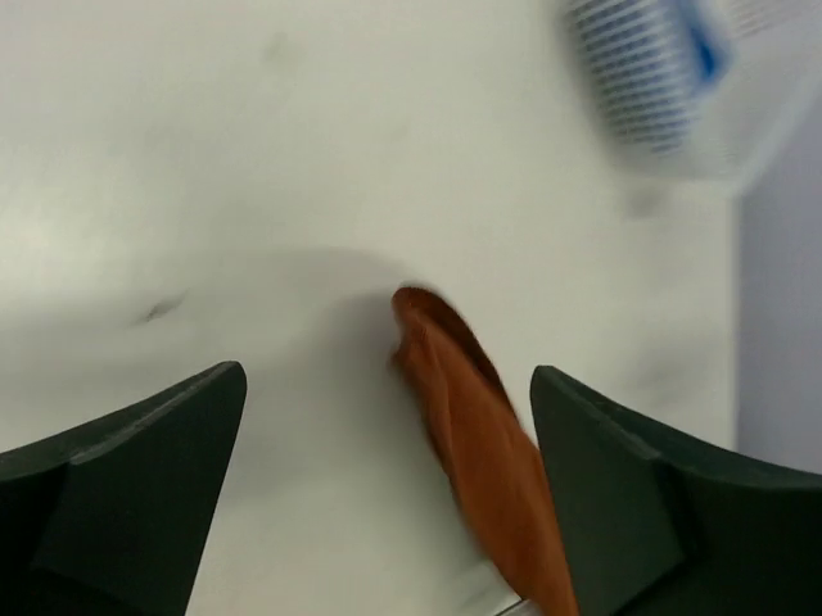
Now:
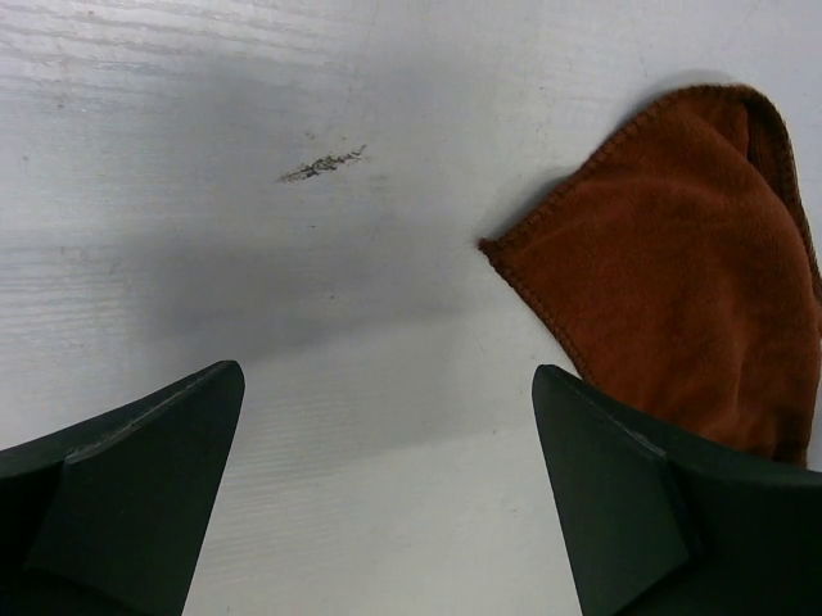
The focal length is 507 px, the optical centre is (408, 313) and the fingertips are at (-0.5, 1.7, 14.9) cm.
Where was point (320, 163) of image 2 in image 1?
[156, 308]
